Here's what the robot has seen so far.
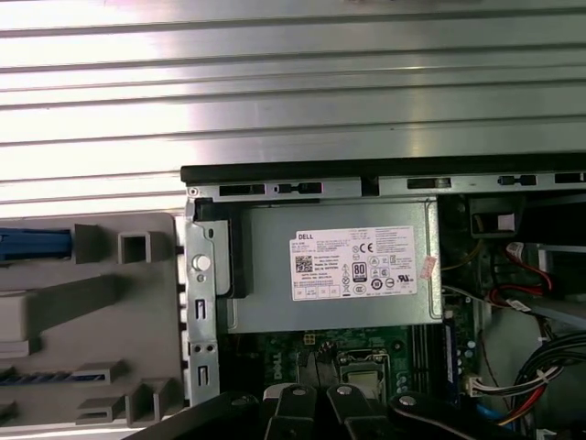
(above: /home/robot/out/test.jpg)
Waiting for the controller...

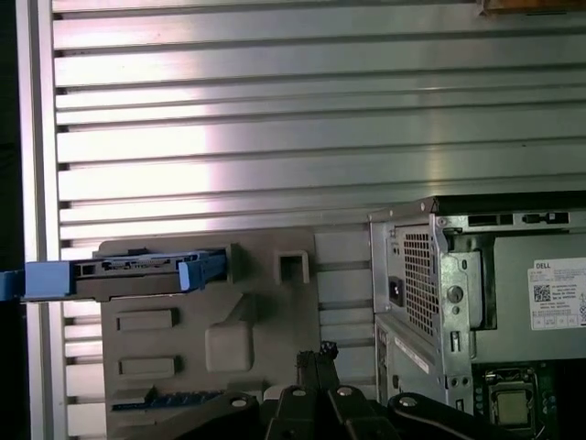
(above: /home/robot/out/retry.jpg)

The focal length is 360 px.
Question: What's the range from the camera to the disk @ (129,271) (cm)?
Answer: 21.6 centimeters

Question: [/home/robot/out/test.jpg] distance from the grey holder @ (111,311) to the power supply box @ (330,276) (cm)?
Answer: 26.0 centimeters

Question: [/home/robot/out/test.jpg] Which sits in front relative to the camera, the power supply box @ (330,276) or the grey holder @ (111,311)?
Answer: the power supply box

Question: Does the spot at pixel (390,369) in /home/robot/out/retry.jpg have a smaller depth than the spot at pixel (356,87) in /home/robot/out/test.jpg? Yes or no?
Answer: yes

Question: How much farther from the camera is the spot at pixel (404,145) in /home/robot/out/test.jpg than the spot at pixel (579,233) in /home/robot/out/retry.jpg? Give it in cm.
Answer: 16.6 centimeters

